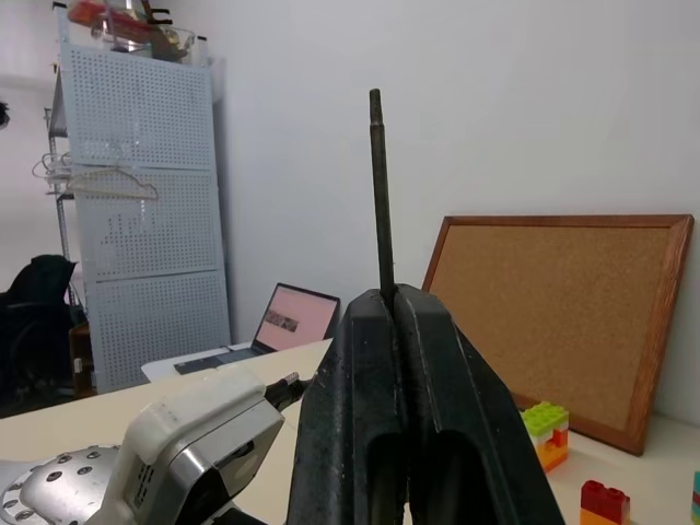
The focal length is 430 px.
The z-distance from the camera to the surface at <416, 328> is 3.0 in.
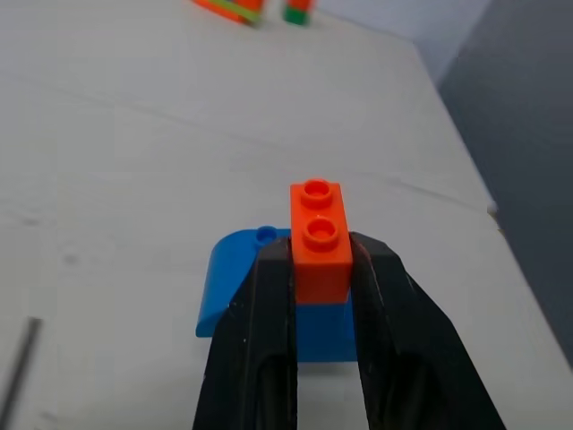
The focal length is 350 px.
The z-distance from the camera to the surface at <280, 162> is 10.7 in.
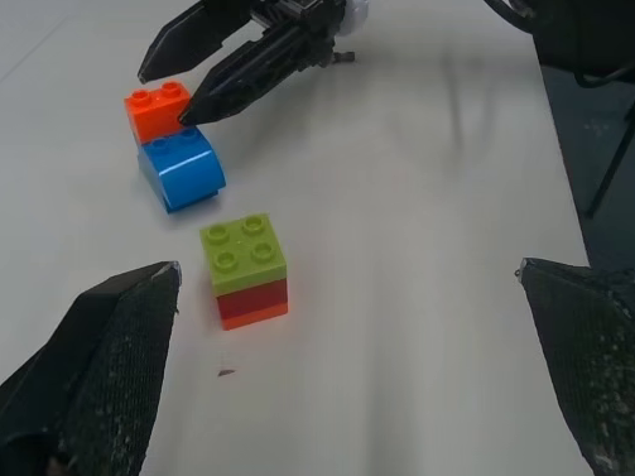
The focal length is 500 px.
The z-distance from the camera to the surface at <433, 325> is 8.7 in.
